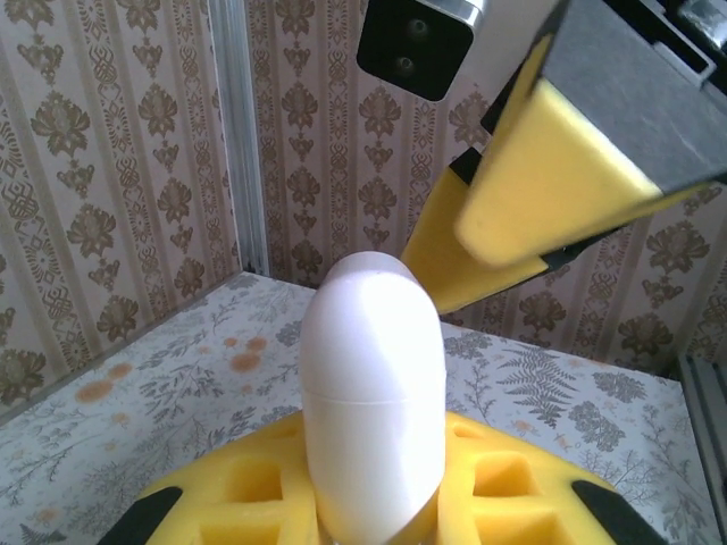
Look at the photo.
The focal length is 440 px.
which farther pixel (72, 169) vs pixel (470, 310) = pixel (470, 310)
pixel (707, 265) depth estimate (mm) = 556
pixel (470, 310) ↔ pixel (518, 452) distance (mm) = 678
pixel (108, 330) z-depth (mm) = 634
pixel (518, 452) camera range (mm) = 72
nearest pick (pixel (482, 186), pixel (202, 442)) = pixel (482, 186)
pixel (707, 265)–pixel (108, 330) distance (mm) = 814
